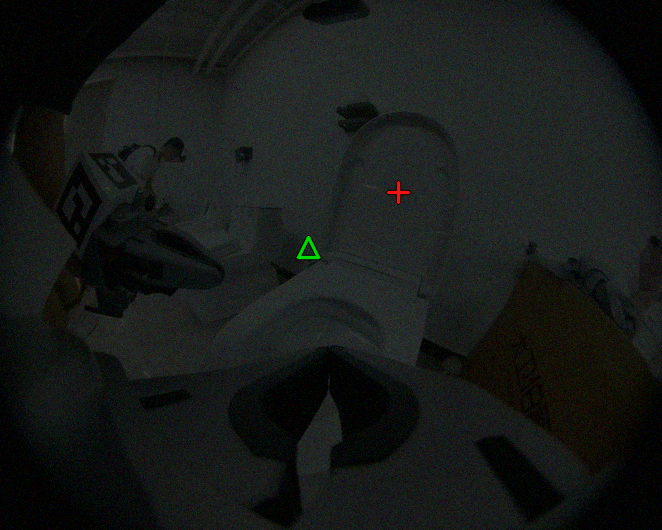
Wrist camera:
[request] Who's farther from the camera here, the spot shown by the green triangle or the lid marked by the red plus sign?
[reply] the spot shown by the green triangle
